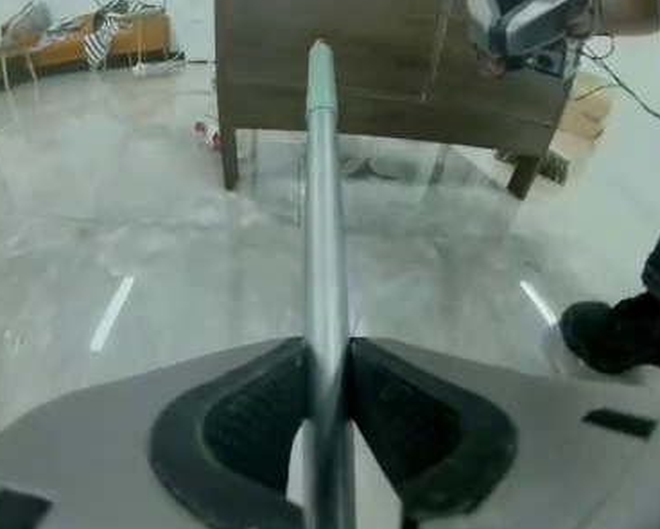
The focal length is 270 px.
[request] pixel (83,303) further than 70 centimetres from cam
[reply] No
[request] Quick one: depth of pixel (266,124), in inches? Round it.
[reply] 17 inches
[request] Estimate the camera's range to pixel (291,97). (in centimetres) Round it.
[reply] 40 centimetres
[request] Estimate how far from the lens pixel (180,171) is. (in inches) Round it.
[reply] 21 inches
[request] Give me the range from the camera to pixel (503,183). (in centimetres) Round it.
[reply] 70 centimetres
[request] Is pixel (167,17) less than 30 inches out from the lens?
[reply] No
